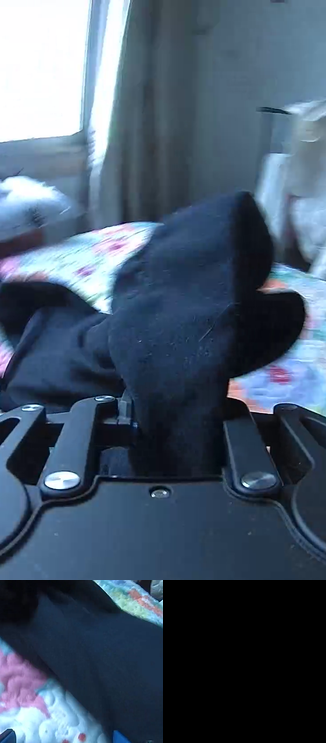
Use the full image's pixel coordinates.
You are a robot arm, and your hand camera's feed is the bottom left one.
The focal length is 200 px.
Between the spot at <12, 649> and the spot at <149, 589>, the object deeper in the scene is the spot at <149, 589>.
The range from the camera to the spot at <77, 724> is 0.213 m.
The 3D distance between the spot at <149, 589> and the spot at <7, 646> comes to 1.040 m.
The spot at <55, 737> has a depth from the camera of 0.191 m.
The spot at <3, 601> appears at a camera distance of 0.243 m.
